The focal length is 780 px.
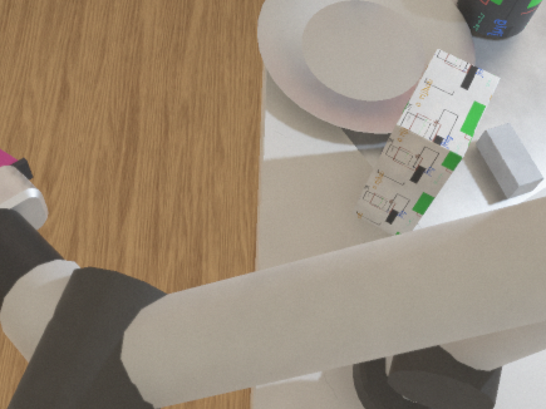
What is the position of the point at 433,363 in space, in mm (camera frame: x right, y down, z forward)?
(121, 120, 594)

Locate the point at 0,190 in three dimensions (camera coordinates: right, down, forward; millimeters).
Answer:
(-198, -10, 557)

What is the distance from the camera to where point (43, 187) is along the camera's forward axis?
61.64 inches

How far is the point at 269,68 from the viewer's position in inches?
34.20

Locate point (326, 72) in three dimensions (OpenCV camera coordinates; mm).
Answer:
(61, -151, 898)

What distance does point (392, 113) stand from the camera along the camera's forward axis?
87.4 centimetres

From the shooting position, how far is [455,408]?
2.103 ft

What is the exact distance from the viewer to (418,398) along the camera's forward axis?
2.127ft

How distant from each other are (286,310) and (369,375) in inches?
12.32

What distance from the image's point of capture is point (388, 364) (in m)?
0.706

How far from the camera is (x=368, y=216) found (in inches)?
31.86

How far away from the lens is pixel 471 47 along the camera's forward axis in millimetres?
921

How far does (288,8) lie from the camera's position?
0.922 m
